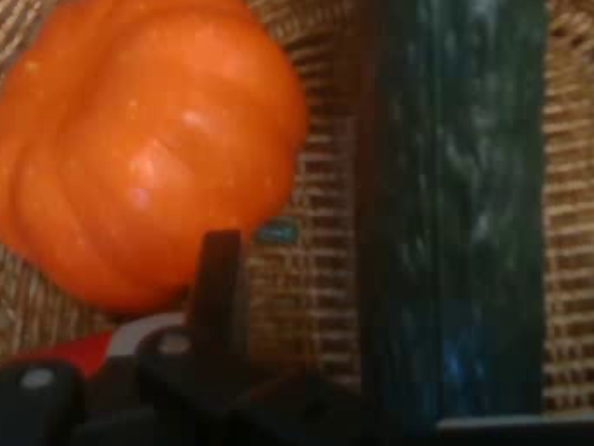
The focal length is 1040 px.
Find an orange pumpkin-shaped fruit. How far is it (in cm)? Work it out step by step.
Location: (140, 132)
Endpoints: (8, 246), (264, 27)
Span in pixels = sqrt((264 - 8)^2 + (246 - 27)^2) = 337 px
Real span: about 7.1 cm
Depth = focal length * real span / span in pixels = 1040 * 7.1 / 337 = 21.9 cm
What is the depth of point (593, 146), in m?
0.248
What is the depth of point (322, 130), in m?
0.266
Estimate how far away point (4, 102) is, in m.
0.229
